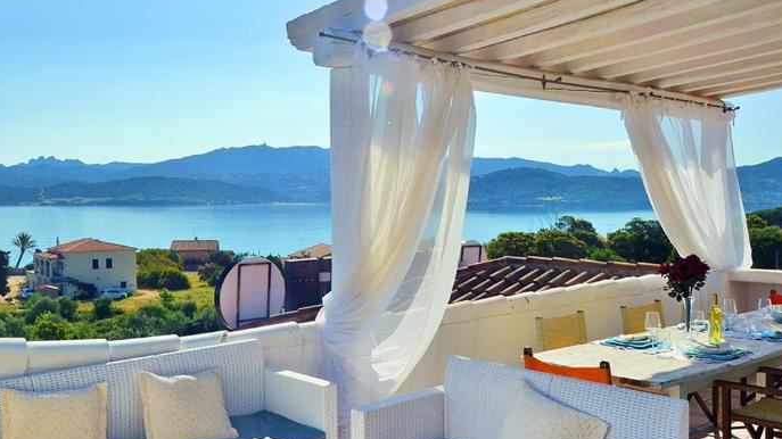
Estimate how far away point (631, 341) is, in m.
4.438
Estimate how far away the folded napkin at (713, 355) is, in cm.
408.2
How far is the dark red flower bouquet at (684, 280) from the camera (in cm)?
456.2
